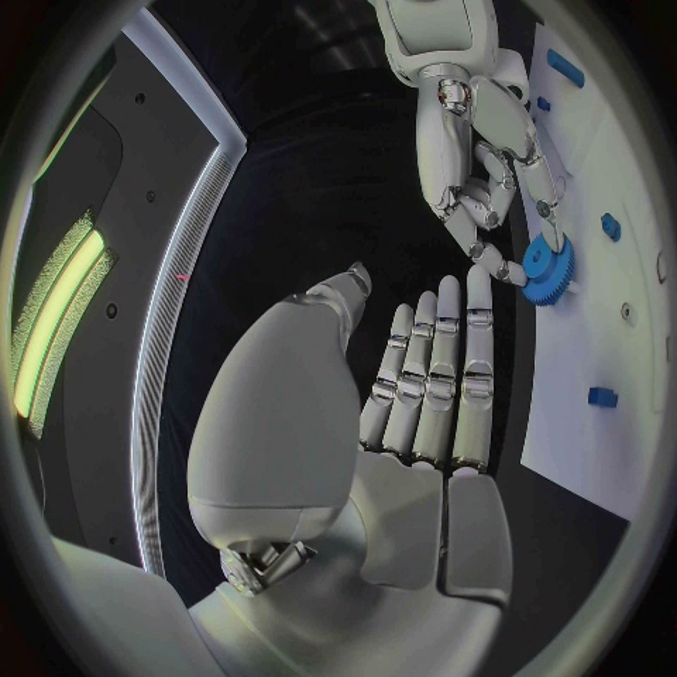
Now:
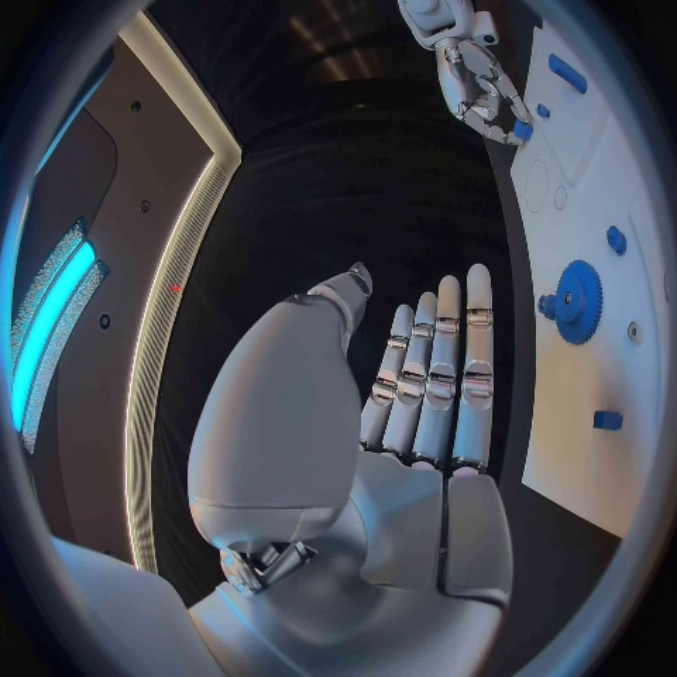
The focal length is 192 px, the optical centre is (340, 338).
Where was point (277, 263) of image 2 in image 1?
[283, 251]
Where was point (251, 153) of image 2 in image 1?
[256, 142]
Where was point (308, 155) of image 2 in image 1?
[313, 145]
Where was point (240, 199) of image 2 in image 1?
[245, 188]
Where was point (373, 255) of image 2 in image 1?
[378, 244]
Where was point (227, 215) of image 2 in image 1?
[233, 204]
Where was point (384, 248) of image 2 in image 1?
[389, 237]
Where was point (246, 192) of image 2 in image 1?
[251, 181]
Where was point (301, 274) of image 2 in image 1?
[306, 262]
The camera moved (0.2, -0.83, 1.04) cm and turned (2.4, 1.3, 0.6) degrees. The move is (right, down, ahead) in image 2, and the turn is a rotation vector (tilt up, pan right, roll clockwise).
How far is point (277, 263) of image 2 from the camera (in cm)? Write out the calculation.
In image 1: (283, 251)
Lens distortion: too large to triangulate
Depth ≈ 82.1 cm
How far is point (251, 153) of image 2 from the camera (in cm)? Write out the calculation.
In image 1: (256, 142)
Lens distortion: too large to triangulate
Depth ≈ 129.9 cm
